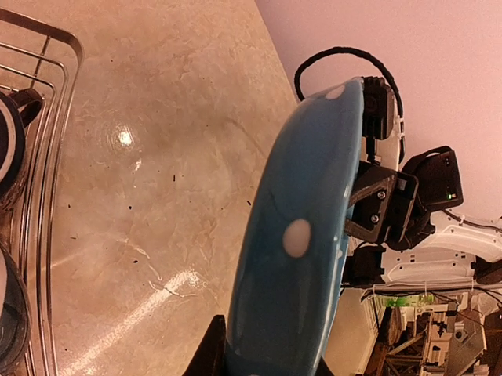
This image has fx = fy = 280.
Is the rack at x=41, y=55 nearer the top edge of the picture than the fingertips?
yes
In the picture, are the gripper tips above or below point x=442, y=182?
below
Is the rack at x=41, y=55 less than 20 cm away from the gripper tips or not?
no
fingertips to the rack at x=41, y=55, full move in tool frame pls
left 23.3 cm / up 12.3 cm / forward 19.9 cm
